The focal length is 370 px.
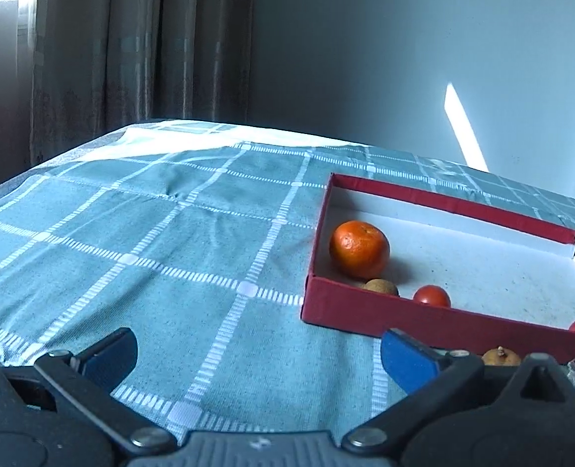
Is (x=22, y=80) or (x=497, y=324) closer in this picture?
(x=497, y=324)

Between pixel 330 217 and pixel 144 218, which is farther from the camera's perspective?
pixel 330 217

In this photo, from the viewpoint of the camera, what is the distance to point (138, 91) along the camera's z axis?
2.650 feet

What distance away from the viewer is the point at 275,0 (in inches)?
44.81

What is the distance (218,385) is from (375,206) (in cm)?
25.5

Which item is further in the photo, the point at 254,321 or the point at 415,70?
the point at 415,70

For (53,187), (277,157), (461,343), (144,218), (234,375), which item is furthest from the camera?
(277,157)

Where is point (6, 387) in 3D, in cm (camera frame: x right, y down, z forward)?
(-6.4, 3.5, 6.1)

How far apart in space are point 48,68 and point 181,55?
384 mm

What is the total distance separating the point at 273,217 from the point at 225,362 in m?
0.18

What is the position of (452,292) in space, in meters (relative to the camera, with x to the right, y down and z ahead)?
(0.128, 0.044, 0.265)

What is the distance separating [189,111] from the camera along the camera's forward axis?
1.01 meters

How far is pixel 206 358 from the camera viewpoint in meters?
0.19

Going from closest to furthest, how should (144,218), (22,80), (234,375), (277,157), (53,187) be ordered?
(234,375) → (144,218) → (53,187) → (277,157) → (22,80)

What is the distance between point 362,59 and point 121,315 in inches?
45.70

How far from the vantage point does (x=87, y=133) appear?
2.590 ft

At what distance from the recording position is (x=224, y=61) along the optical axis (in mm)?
1181

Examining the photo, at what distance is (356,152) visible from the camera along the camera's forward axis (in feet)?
1.96

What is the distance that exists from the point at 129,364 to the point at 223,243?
0.17 metres

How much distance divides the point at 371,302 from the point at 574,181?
1163 millimetres

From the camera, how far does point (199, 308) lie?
0.717ft

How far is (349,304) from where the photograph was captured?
0.20 meters

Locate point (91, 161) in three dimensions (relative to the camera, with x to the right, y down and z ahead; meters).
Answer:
(-0.254, -0.097, 0.431)
